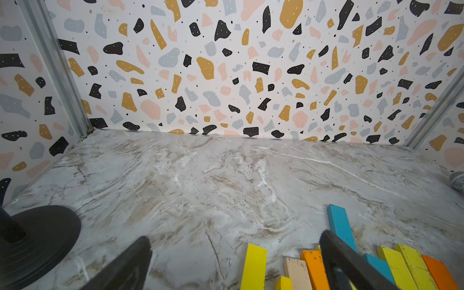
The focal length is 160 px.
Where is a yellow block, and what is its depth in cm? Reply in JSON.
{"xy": [253, 276], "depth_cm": 21.6}
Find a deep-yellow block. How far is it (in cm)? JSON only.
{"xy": [389, 255], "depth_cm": 26.5}
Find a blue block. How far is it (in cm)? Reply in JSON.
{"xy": [340, 228], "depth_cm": 29.2}
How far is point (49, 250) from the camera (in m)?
0.22
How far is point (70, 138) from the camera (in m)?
0.47
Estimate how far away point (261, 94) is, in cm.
51.9
